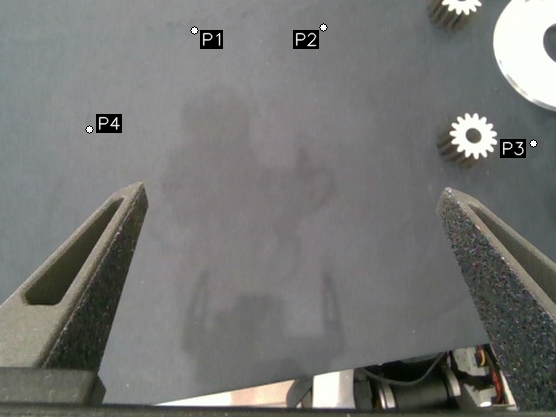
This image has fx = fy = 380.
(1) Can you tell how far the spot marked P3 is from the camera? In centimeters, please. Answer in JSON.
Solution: {"estimate_cm": 37.1}
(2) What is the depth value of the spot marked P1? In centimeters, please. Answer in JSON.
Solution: {"estimate_cm": 36.7}
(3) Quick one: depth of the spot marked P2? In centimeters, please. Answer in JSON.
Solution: {"estimate_cm": 37.8}
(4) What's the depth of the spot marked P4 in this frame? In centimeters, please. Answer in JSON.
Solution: {"estimate_cm": 34.1}
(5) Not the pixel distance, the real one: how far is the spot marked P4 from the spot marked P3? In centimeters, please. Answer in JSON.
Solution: {"estimate_cm": 42.3}
